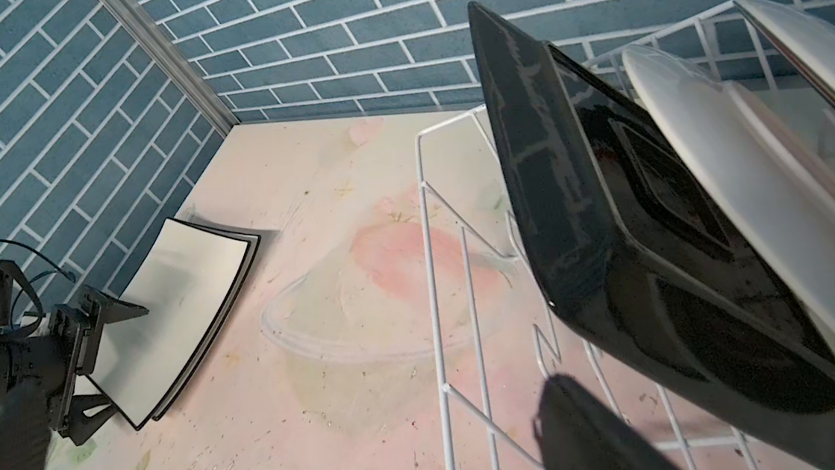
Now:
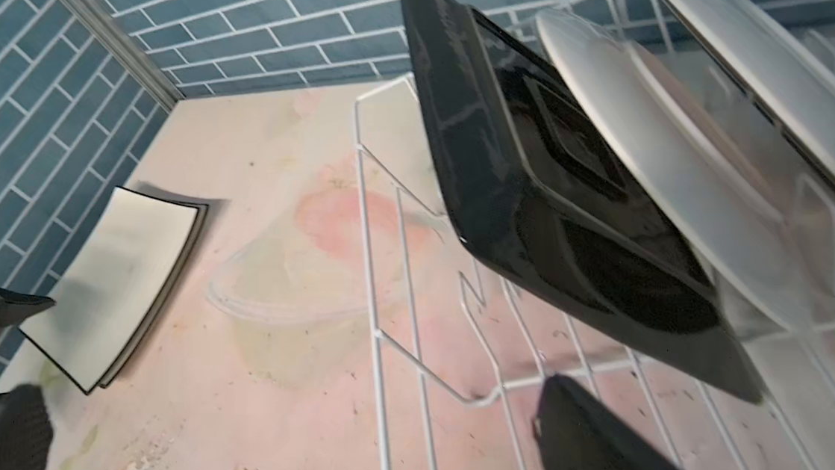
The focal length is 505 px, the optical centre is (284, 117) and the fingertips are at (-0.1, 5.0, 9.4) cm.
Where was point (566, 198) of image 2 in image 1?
[661, 256]
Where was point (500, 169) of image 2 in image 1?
[572, 210]
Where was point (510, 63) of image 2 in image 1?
[587, 99]
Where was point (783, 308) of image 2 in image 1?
out of view
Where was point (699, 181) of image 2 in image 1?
[816, 237]
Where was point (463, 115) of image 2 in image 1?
[531, 151]
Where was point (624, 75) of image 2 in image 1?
[724, 118]
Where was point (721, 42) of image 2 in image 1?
out of view
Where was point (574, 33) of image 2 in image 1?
[663, 71]
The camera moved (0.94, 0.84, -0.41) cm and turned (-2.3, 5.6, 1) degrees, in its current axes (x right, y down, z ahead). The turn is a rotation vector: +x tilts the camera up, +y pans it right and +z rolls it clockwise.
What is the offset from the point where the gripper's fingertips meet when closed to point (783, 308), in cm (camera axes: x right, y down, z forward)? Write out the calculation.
Match in image 1: out of view, so can't triangulate
Estimated depth ≈ 22.0 cm
Right of the camera ≈ 21.8 cm
Down from the camera ≈ 7.8 cm
From the fingertips = (right, down, depth) − fingertips = (21.8, 7.8, 22.0) − (-0.1, 5.0, 9.4) = (21.9, 2.8, 12.6) cm
Is that point where the fingertips would close? no
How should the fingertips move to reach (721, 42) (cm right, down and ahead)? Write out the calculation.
Match in image 1: out of view, so can't triangulate
Estimated depth ≈ 21.7 cm
Right of the camera ≈ 18.7 cm
Down from the camera ≈ -3.0 cm
From the fingertips = (right, down, depth) − fingertips = (18.7, -3.0, 21.7) − (-0.1, 5.0, 9.4) = (18.8, -8.0, 12.3) cm
Is that point where the fingertips would close? no
